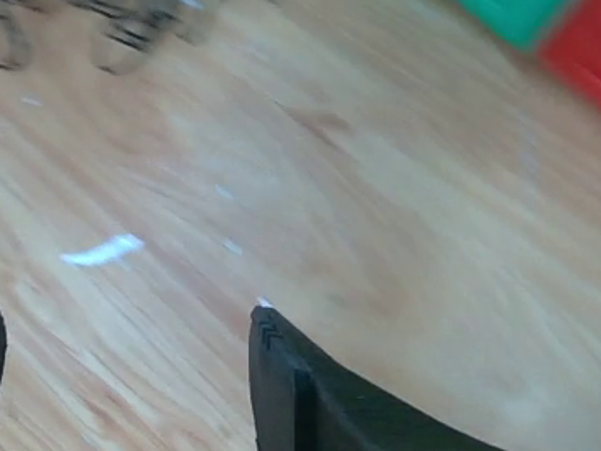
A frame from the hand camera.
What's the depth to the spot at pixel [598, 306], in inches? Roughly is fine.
approx. 10 inches
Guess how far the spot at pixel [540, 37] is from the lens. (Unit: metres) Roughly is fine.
approx. 0.23 metres
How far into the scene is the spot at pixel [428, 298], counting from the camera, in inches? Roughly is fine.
approx. 10 inches
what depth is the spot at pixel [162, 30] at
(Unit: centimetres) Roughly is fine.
approx. 28 centimetres
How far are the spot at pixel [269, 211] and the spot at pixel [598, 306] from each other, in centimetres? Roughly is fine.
approx. 11 centimetres
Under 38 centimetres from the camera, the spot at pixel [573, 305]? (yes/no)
yes
